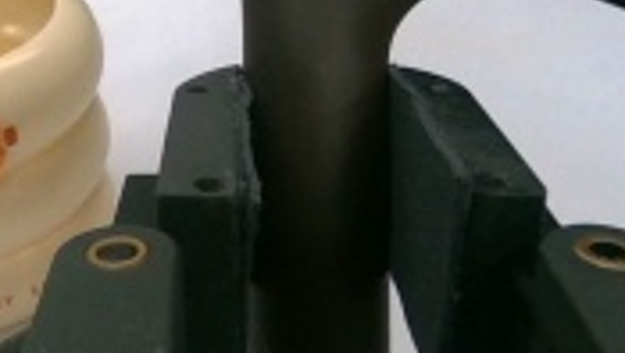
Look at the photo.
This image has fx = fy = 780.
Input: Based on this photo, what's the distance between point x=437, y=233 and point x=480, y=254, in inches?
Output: Just about 0.2 inches.
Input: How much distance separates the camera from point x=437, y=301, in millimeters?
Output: Its depth is about 80 millimeters.
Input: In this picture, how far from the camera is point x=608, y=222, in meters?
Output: 0.325 meters from the camera.
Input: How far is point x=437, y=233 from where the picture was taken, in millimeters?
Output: The camera is 78 millimeters from point x=437, y=233.
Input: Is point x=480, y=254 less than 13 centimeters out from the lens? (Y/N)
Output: Y.
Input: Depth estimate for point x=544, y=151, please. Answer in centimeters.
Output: It's about 35.8 centimeters away.
